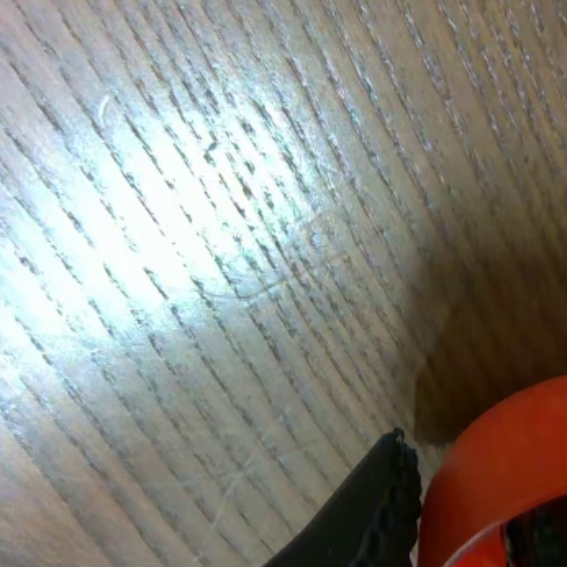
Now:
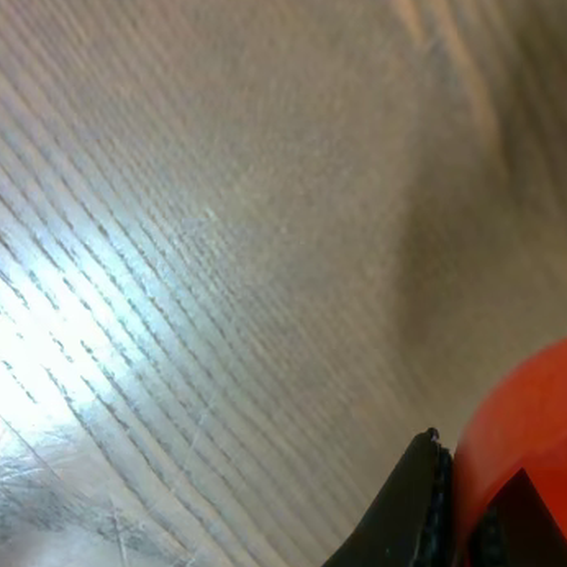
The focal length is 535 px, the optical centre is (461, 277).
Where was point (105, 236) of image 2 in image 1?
[58, 129]
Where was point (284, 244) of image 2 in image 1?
[419, 198]
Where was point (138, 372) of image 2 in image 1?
[125, 395]
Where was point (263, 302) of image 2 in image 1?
[360, 308]
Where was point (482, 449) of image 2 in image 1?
on the gripper
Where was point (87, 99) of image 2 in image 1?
out of view
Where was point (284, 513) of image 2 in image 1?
out of view
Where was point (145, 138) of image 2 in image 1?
out of view
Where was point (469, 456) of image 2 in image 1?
on the gripper
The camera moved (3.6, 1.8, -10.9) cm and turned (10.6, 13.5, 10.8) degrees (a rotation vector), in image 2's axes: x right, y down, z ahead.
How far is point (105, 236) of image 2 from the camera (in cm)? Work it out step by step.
Match in image 1: (58, 129)
Lens distortion: too large to triangulate
Depth ≈ 17.5 cm
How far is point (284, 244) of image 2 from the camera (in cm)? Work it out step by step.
Match in image 1: (419, 198)
Lens distortion: small
Without the rotation = (419, 198) rotated by (-10.6, -13.5, -10.8) degrees = (283, 318)
Shift in y = 318 - 244 = 74 px
Pixels from centre = 318 - 277 = 41 px
Depth = (focal length · move down - pixels from centre · move ahead) / shift = (535 · 1.8 - 41 · (-10.9)) / 74 = (963 - (-446.9)) / 74 = 1409.9 / 74 = 19.1 cm
